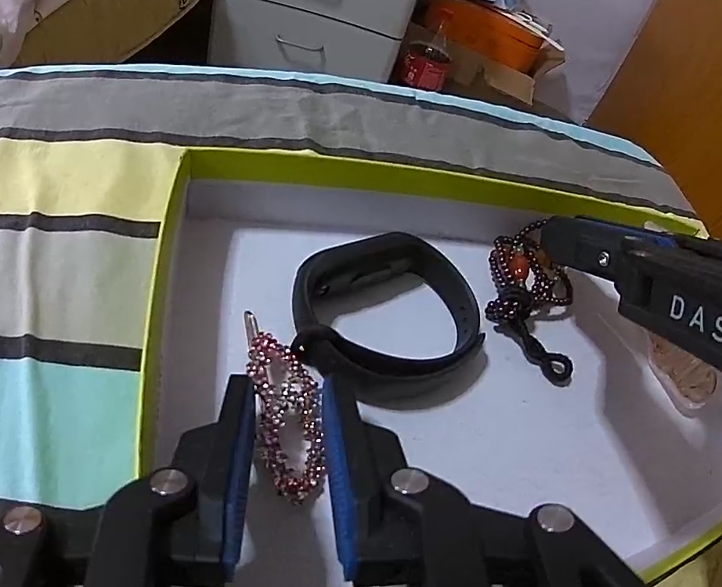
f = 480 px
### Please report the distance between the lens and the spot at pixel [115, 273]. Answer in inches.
5.7

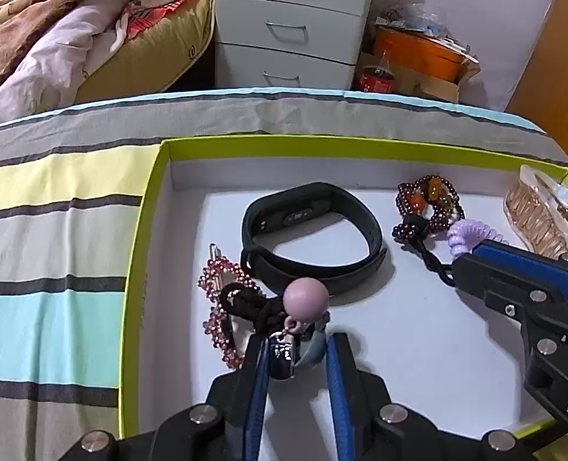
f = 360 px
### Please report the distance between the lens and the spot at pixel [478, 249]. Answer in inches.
5.8

